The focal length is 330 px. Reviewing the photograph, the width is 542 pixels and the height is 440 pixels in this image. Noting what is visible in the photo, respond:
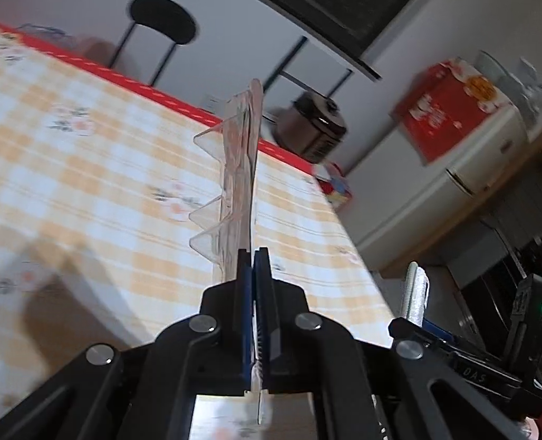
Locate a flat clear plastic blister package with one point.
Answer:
[236,179]

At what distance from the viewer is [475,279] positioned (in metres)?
2.892

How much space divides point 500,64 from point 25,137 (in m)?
1.983

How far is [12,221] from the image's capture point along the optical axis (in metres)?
0.241

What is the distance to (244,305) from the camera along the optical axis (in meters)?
0.091

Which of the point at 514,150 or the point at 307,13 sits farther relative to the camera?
the point at 514,150

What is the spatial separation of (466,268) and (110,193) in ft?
11.586

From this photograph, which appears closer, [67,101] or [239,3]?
[67,101]

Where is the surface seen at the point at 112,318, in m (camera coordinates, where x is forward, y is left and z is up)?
(0.264, 0.143, -0.094)

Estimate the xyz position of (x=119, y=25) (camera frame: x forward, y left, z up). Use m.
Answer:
(1.004, 0.591, 0.749)

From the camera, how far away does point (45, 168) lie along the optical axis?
11.72 inches

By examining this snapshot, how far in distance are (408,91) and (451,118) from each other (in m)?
0.378

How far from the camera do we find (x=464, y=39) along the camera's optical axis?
4.857ft

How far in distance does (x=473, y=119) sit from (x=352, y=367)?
1.735 m

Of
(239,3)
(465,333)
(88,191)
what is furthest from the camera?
(465,333)

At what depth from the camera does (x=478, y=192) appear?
1.710 m

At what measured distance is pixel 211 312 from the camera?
0.089m

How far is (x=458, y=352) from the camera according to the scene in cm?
19.6
